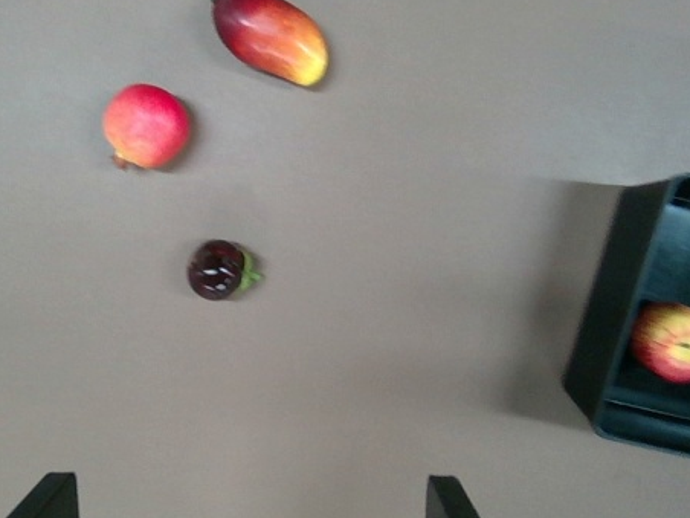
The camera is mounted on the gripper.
The estimated width of the dark round fruit near (219, 269) is 0.069 metres.
In the real scene, the box near (603, 323) and the plain red round fruit near (147, 126) are separated by 0.471 metres, point to point.
The width across the plain red round fruit near (147, 126) works out to 0.082 metres.
The distance between the lens and the apple is 0.545 metres.
The distance from the camera to the dark round fruit near (219, 269) is 0.583 metres.
